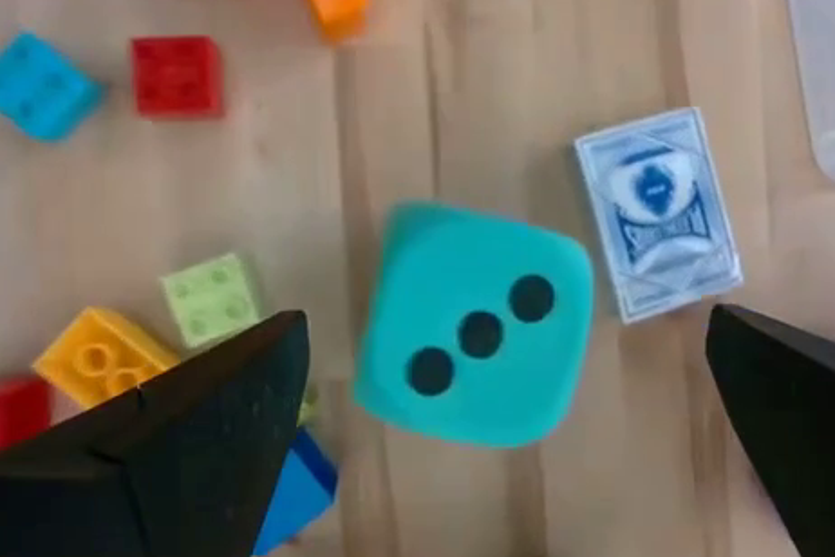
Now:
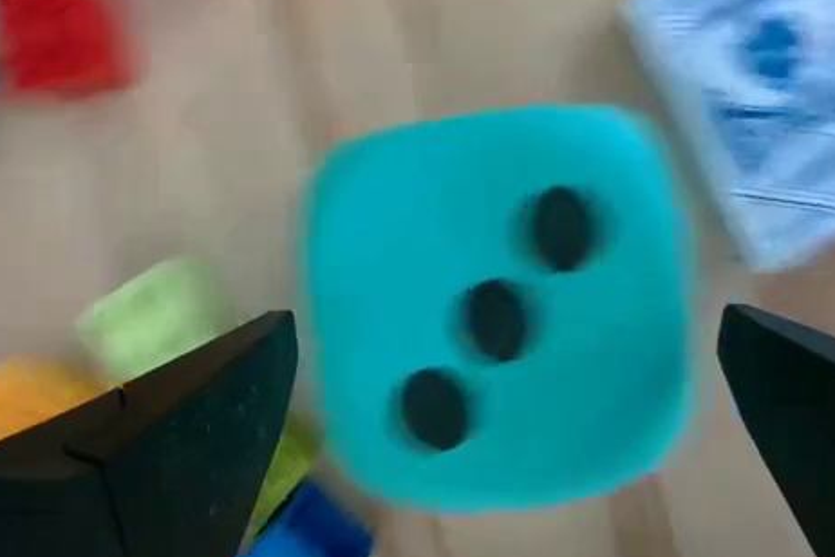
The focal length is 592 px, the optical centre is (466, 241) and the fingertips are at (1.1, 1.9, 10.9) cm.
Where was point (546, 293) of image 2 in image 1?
[512, 324]
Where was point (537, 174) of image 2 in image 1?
[526, 265]
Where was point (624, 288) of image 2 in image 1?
[557, 327]
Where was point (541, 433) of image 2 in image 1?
[489, 398]
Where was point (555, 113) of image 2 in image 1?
[544, 233]
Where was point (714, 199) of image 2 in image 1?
[609, 274]
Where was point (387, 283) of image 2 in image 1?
[426, 299]
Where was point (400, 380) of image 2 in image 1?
[419, 349]
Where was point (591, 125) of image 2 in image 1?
[563, 246]
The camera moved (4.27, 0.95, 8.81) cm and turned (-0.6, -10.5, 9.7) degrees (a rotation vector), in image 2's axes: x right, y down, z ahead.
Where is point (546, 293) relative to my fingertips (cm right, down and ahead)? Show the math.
In image 1: (512, 324)
Lens distortion: small
Without the rotation = (512, 324) rotated by (0.6, 10.5, -9.7) degrees = (637, 302)
Disparity in x = 637 - 546 = 91 px
Pixels from centre = 637 - 466 = 171 px
Depth = (focal length * move right - pixels from centre * move ahead) / disparity = (592 * 4.27 - 171 * 8.81) / 91 = (2527.84 - 1506.51) / 91 = 1021.33 / 91 = 11.2 cm
Right of the camera = (x - centre x) * depth / focal length = (546 - 466) * 11.2 / 592 = 1.5 cm
Down from the camera = (y - centre y) * depth / focal length = (293 - 241) * 11.2 / 592 = 1.0 cm
From the fingertips = (right, down, depth) - fingertips = (1.5, 1.0, 11.2) - (1.1, 1.9, 10.9) = (0.4, -0.9, 0.3) cm
Would the fingertips close on that exact spot? maybe
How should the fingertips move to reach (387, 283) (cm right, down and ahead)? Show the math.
In image 1: (426, 299)
Lens distortion: small
Without the rotation = (426, 299) rotated by (0.6, 10.5, -9.7) degrees = (544, 290)
Disparity in x = 544 - 387 = 157 px
Pixels from centre = 544 - 466 = 78 px
Depth = (focal length * move right - pixels from centre * move ahead) / disparity = (592 * 4.27 - 78 * 8.81) / 157 = (2527.84 - 687.18) / 157 = 1840.66 / 157 = 11.7 cm
Right of the camera = (x - centre x) * depth / focal length = (387 - 466) * 11.7 / 592 = -1.6 cm
Down from the camera = (y - centre y) * depth / focal length = (283 - 241) * 11.7 / 592 = 0.8 cm
From the fingertips = (right, down, depth) - fingertips = (-1.6, 0.8, 11.7) - (1.1, 1.9, 10.9) = (-2.7, -1.1, 0.8) cm
Would the fingertips close on that exact spot? maybe
